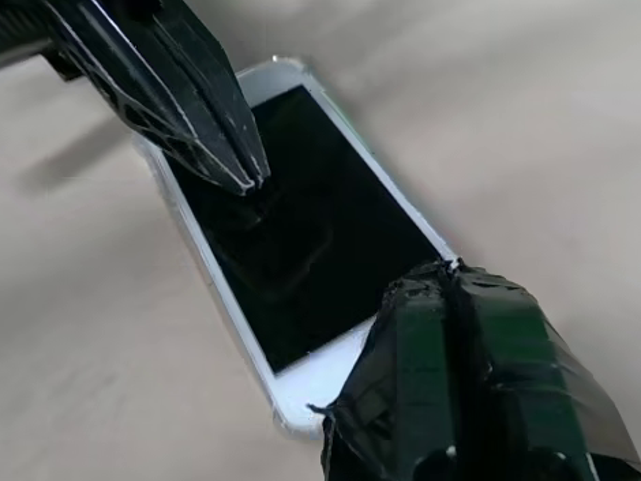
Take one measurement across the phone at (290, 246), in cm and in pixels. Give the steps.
Actual size: about 6.0 cm
Edge pixels: (214, 294), (393, 182)
Apparent size = sqrt((393 - 214)^2 + (294 - 182)^2) = 211 px
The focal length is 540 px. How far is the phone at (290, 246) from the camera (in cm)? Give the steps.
Distance from the camera = focal length * actual size / apparent size = 540 * 6.0 / 211 = 15.4 cm
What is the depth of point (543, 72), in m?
0.178
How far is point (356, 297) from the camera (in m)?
0.142
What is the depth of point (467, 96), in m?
0.175
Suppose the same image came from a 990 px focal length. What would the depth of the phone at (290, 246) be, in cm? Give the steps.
Distance from the camera = focal length * actual size / apparent size = 990 * 6.0 / 211 = 28.2 cm
